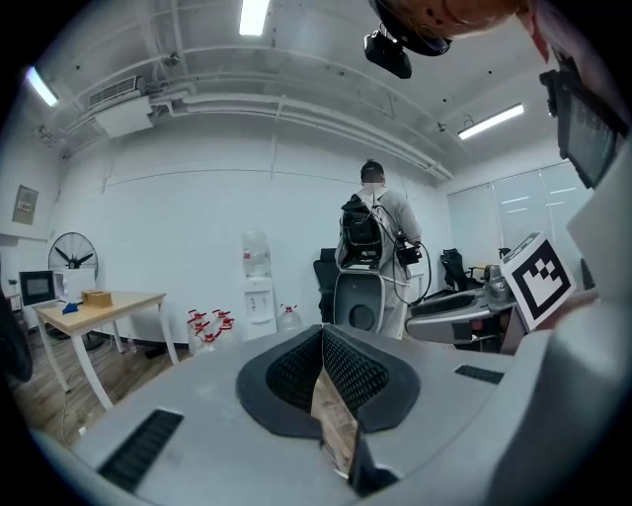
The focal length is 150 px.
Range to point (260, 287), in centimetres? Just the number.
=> 132.3
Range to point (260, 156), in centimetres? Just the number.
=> 162.1
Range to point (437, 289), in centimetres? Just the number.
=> 272.5
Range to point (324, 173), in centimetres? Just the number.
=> 193.0
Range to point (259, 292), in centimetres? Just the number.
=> 131.8
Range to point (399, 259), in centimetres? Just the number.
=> 81.6
